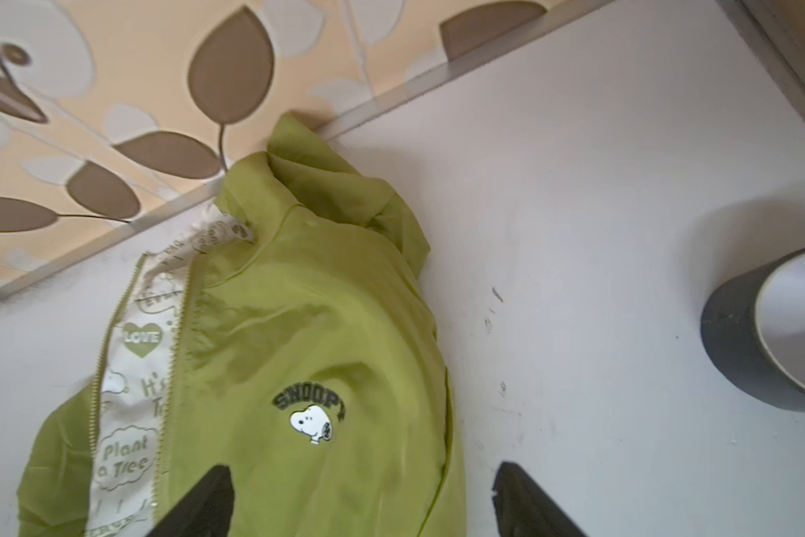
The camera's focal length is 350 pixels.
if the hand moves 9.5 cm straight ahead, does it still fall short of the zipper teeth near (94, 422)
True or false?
true

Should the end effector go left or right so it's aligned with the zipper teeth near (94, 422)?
left

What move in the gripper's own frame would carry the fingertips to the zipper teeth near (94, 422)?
left by 19.7 cm, down by 11.5 cm, forward by 13.0 cm

